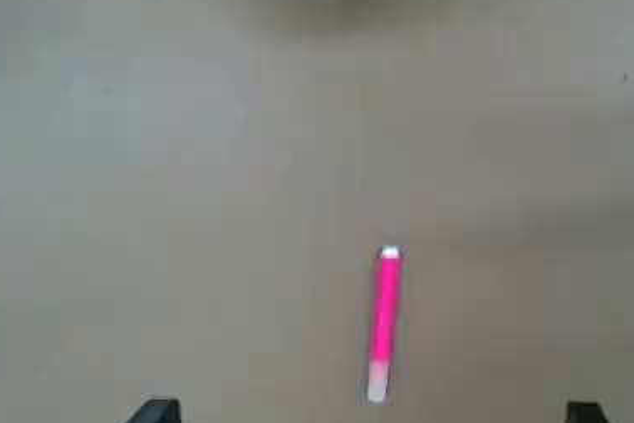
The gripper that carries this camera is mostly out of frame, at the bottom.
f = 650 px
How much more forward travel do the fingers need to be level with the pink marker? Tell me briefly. About 37.9 centimeters.
